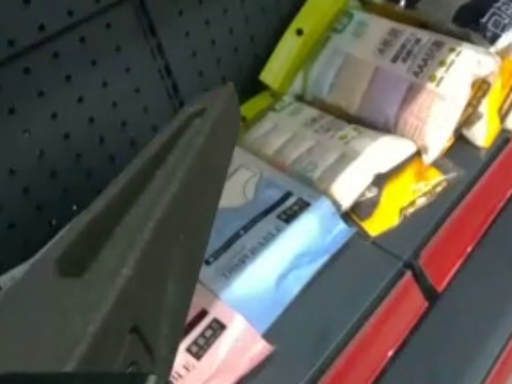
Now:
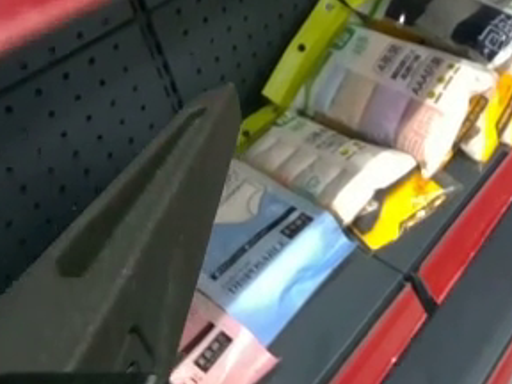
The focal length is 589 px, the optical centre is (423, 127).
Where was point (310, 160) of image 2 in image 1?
[307, 145]
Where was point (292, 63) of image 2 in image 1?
[290, 47]
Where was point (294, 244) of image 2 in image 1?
[291, 229]
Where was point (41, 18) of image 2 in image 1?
out of view
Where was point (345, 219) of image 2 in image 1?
[344, 204]
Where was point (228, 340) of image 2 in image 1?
[222, 327]
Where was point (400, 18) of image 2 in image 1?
[401, 2]
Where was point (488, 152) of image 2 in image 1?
[490, 138]
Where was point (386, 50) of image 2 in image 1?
[386, 34]
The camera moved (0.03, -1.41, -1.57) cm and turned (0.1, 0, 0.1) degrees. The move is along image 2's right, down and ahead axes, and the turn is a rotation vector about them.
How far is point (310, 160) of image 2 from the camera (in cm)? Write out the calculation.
Same point in image 1: (307, 145)
Lens distortion: small
Corrected for the turn = (307, 145) rotated by (-0.1, 0, -0.1) degrees = (307, 146)
Parallax in y = 146 - 160 = -14 px
Pixels from centre = 146 - 127 = 19 px
Depth = (focal length * move down - pixels from centre * move ahead) / parallax = (589 * (-1.41) - 19 * (-1.57)) / (-14) = (-830.49 - (-29.83)) / (-14) = -800.66 / (-14) = 57.2 cm
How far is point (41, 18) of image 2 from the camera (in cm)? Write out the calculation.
Same point in image 1: out of view, so can't triangulate
Depth by eye ≈ 15.0 cm
